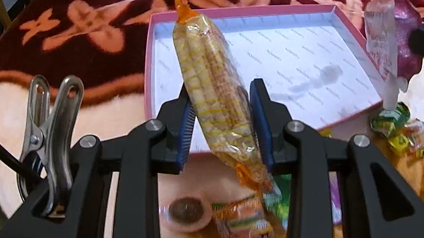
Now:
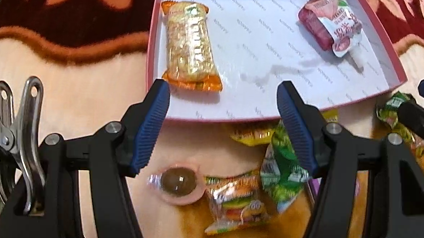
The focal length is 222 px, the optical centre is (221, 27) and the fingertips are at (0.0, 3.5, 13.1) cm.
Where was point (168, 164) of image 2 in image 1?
[175, 196]
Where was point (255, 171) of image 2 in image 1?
[257, 193]
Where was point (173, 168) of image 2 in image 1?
[180, 199]
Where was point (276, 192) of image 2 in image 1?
[279, 211]
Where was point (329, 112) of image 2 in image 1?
[324, 132]
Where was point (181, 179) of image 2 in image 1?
[188, 207]
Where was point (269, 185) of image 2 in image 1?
[273, 205]
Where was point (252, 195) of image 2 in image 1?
[257, 216]
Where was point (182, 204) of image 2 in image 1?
[191, 231]
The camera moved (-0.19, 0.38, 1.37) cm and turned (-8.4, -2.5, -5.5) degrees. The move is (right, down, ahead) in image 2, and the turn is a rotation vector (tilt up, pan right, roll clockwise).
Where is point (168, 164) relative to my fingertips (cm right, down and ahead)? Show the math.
Match in image 1: (175, 196)
Lens distortion: too large to triangulate
Depth by eye ≈ 15.0 cm
Right of the camera ≈ -4.3 cm
Down from the camera ≈ 11.1 cm
Offset = (right, down, depth) − fingertips = (-4.3, 11.1, 15.0) − (0.0, 3.5, 13.1) = (-4.3, 7.6, 1.9) cm
Between the fingers? no
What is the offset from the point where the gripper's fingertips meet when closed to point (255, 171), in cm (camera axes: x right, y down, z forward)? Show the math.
Match in image 1: (257, 193)
Lens distortion: too large to triangulate
Depth by eye ≈ 14.1 cm
Right of the camera ≈ 2.6 cm
Down from the camera ≈ 10.9 cm
Offset = (right, down, depth) − fingertips = (2.6, 10.9, 14.1) − (0.0, 3.5, 13.1) = (2.6, 7.4, 1.0) cm
Between the fingers? no
